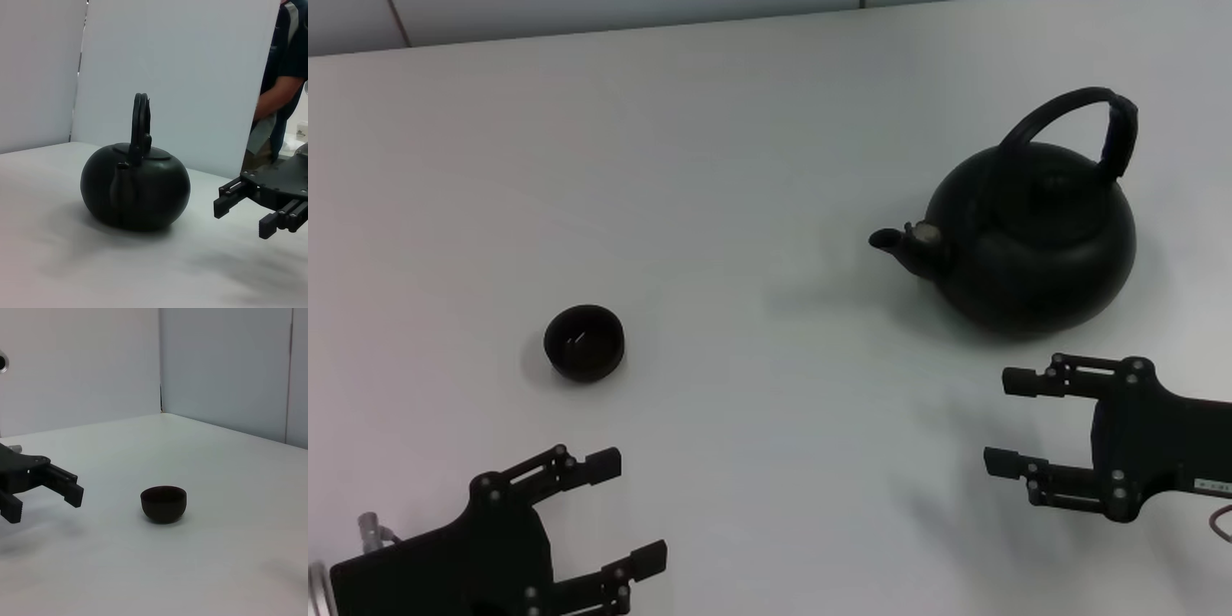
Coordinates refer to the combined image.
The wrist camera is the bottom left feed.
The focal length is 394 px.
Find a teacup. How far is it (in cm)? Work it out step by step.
Location: (163, 503)
Opposite edges: (142, 504), (186, 504)
Apparent size = 186 - 142 = 44 px
Real size ~ 4.8 cm
Distance from the camera = focal length * real size / apparent size = 394 * 4.8 / 44 = 43.0 cm
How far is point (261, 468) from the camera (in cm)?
59.2
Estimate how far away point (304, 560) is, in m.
0.35
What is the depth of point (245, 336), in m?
0.74
